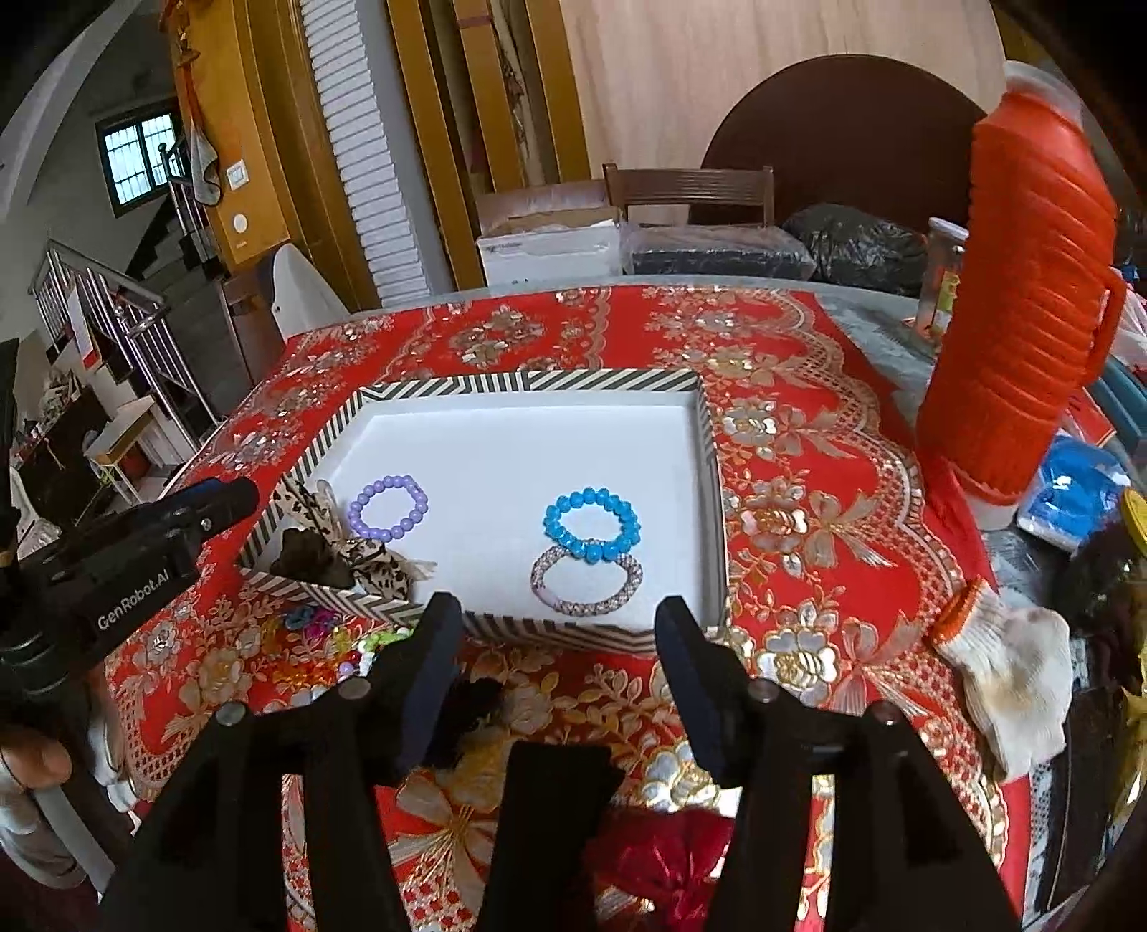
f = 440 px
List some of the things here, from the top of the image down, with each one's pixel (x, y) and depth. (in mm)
- brown wooden chair: [626, 188]; 800 mm
- brown wooden chair: [247, 295]; 1056 mm
- white rectangular tray: [489, 454]; 354 mm
- purple beaded bracelet: [355, 523]; 315 mm
- blue beaded bracelet: [629, 536]; 264 mm
- silver beaded bracelet: [634, 571]; 249 mm

